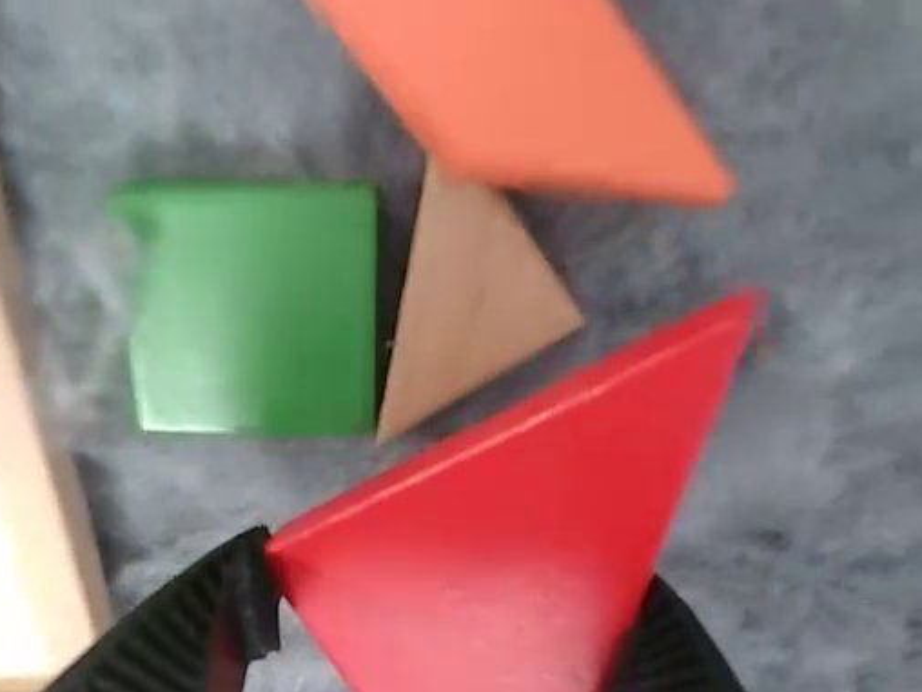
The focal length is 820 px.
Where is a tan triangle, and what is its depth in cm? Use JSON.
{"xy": [476, 311], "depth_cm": 11.3}
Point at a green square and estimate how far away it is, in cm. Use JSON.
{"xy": [256, 306], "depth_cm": 11.2}
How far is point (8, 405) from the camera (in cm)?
11.7
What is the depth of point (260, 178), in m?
0.110
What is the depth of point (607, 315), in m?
0.116
